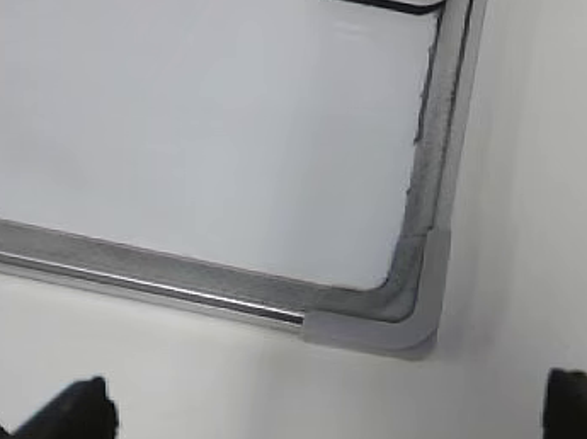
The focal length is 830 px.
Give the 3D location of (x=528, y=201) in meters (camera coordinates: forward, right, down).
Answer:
(0.314, 0.089, -0.007)

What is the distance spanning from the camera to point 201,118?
0.318 m

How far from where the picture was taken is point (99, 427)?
0.109 m

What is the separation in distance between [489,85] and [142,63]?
0.135 m

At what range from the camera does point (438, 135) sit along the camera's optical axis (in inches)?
12.32

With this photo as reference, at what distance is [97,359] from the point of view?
29.3 centimetres

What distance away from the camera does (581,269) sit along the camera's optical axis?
30.5cm

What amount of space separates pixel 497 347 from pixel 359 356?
0.163 ft

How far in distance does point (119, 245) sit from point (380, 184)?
9.6cm

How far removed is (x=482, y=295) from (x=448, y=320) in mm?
16

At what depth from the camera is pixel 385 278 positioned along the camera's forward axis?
0.966 feet

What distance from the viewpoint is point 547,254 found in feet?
1.007

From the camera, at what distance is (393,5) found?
33.0 cm

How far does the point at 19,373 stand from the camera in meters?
0.292

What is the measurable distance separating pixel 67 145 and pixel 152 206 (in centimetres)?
4.0

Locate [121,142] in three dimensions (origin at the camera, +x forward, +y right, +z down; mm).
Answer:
(315, -63, -28)

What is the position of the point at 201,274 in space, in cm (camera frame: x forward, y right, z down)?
(29.3, -3.2, 1.9)

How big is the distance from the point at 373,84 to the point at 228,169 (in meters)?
0.065
